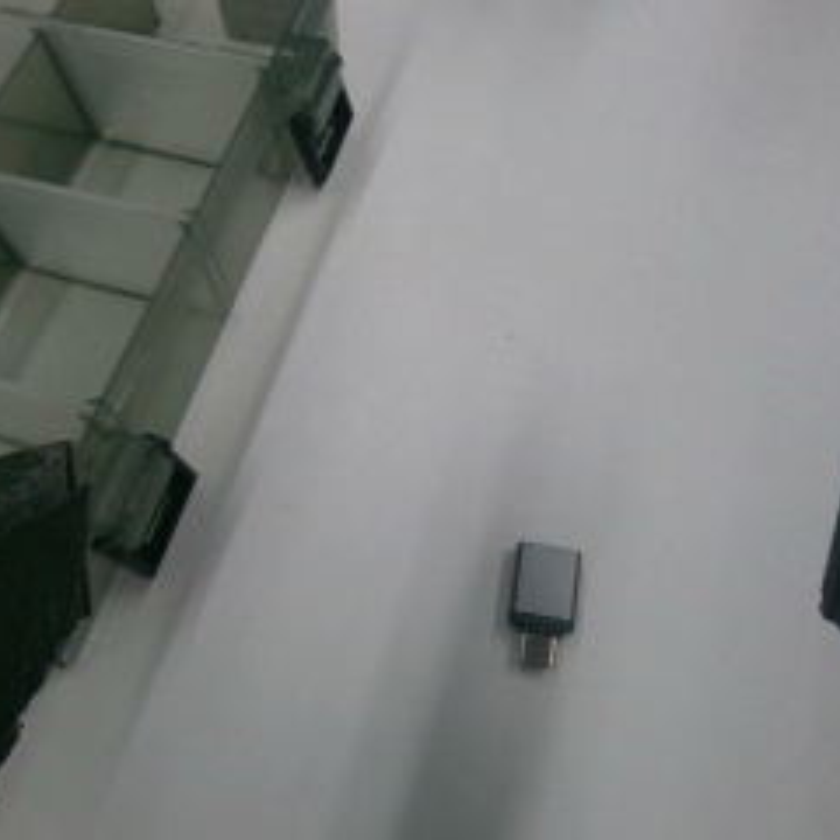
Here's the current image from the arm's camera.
Question: Is the breadth of the small grey USB adapter smaller than 2.8 cm? Answer yes or no.
Answer: yes

Question: Actual length of the small grey USB adapter, please.
Answer: approx. 2.6 cm

Question: Looking at this photo, what's the depth of the small grey USB adapter?
Answer: approx. 17.2 cm

